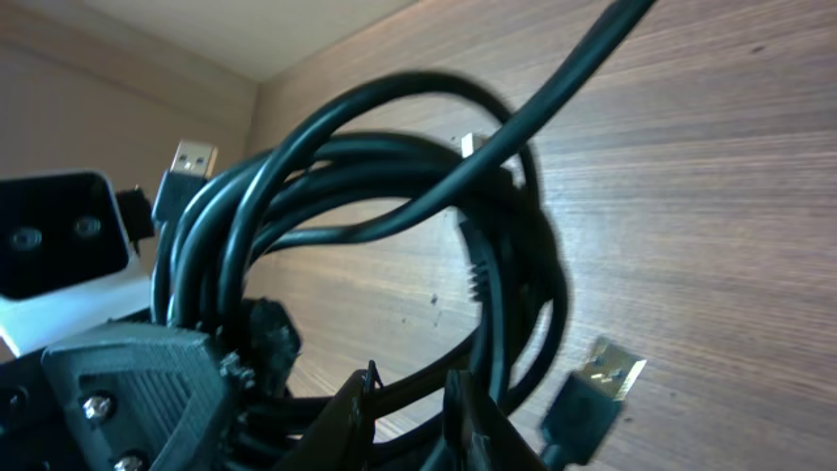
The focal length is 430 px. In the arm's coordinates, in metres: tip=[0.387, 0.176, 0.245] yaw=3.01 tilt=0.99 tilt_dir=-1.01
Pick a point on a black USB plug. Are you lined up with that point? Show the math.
Black USB plug: at (580, 419)
Going straight down, the gripper lands at: (692, 366)
Error right in the image: about 0.019 m, after correcting for the viewing angle (in raw pixels, the point is left of the landing spot)
Error up in the image: about -0.008 m
Image right, in the arm's axes = (cos(yaw), sin(yaw)) = (cos(3.01), sin(3.01)) = (-0.991, 0.131)
Image up, in the arm's axes = (-sin(yaw), cos(yaw)) = (-0.131, -0.991)
Move = error right * image right + error up * image up = 0.019 * (-0.991, 0.131) + (-0.008) * (-0.131, -0.991) = (-0.018, 0.010) m
Target = tip + move = (0.387, 0.176) + (-0.018, 0.010) = (0.369, 0.186) m
Length of the move = sqrt((-0.018)^2 + 0.010^2) = 0.021 m
Lined up (within 0.02 m)? 0.021 >= 0.02, so no
